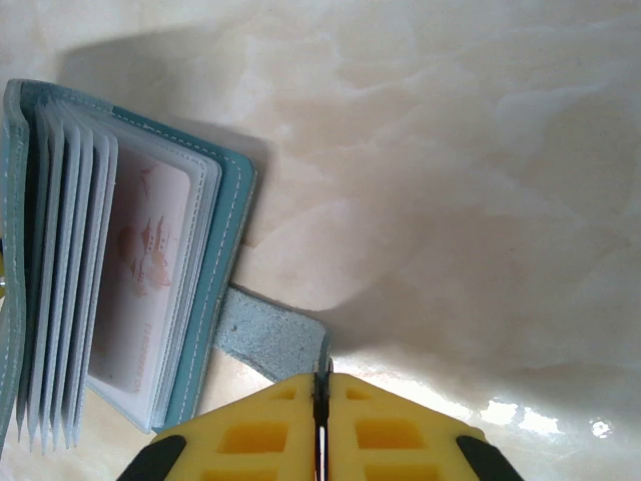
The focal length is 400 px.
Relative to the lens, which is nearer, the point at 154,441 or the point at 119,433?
the point at 154,441

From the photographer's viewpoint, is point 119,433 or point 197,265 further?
point 119,433

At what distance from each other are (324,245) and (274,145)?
0.03m

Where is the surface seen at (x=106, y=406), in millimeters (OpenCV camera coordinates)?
(-86, 65, 156)

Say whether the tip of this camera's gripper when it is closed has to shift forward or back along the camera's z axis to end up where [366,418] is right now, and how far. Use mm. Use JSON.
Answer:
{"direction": "back", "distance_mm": 24}

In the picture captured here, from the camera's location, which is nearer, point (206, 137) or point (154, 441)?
point (154, 441)

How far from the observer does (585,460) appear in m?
0.10

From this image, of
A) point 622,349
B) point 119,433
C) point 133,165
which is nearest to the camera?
point 622,349

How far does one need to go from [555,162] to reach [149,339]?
122mm

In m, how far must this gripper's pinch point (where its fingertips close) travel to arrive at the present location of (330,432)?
0.03

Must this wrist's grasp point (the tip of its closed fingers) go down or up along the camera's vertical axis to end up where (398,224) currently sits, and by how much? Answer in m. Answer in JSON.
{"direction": "up", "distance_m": 0.041}

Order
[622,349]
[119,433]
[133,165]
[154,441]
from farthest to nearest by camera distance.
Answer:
[119,433] > [133,165] > [622,349] > [154,441]

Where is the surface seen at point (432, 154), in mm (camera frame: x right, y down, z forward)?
(28, -23, 99)

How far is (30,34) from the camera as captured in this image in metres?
0.14

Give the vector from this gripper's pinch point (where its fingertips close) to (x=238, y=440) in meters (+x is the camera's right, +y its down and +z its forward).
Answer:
(-0.015, -0.001, -0.024)

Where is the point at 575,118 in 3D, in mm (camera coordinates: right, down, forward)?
(57, -28, 87)

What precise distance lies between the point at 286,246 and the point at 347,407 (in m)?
0.06

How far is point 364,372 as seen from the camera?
115 millimetres

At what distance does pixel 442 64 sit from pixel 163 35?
84mm

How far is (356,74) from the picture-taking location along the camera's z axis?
10.2 centimetres

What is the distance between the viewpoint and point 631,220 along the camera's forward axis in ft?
0.28

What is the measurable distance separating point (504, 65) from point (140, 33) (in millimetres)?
108

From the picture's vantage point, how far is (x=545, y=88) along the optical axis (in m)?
0.09

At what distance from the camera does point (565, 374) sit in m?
0.10

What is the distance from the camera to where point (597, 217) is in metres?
0.09

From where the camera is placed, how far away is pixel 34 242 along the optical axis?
0.10 meters
